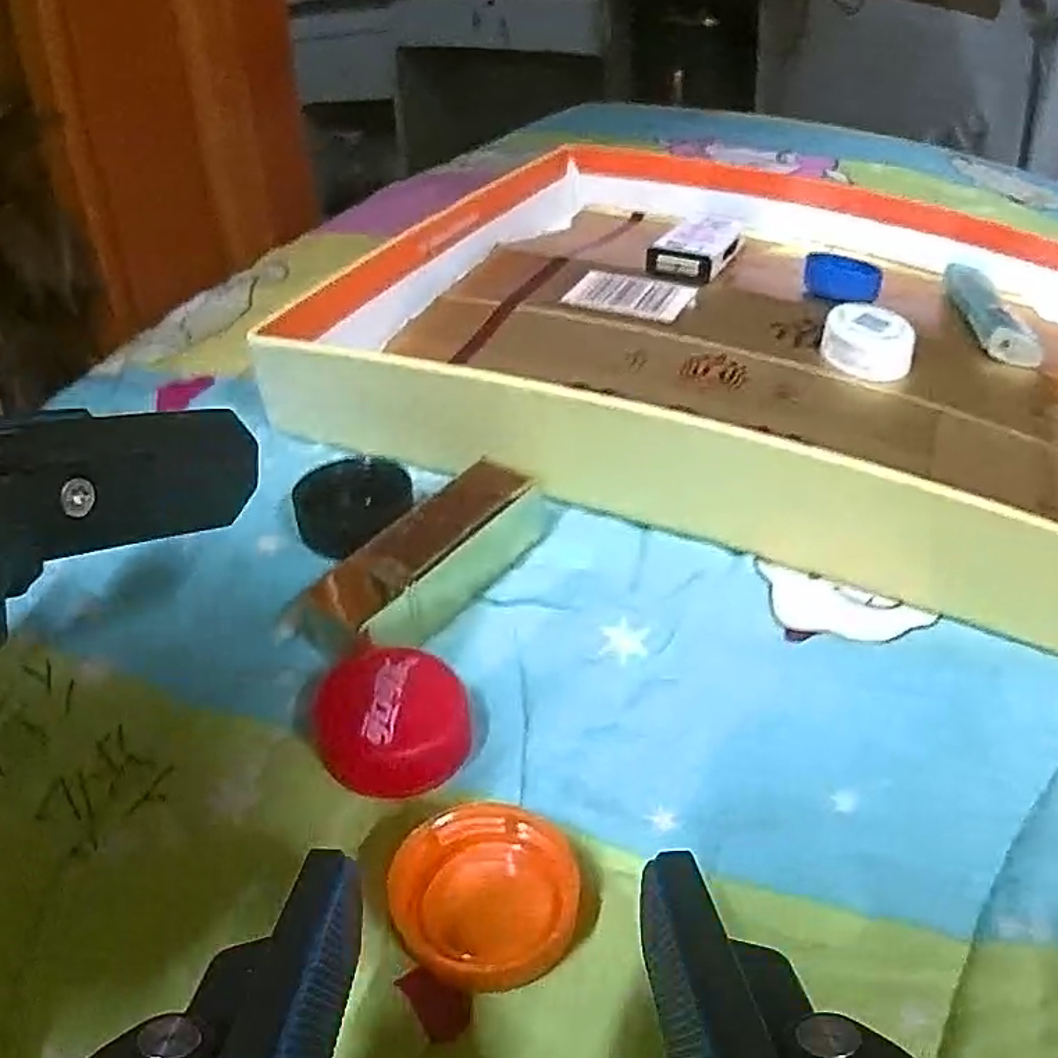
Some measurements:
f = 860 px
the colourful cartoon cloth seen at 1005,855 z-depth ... 13.8 cm
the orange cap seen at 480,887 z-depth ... 14.0 cm
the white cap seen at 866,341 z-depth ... 23.7 cm
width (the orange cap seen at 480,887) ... 3.2 cm
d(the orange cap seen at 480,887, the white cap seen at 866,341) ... 20.3 cm
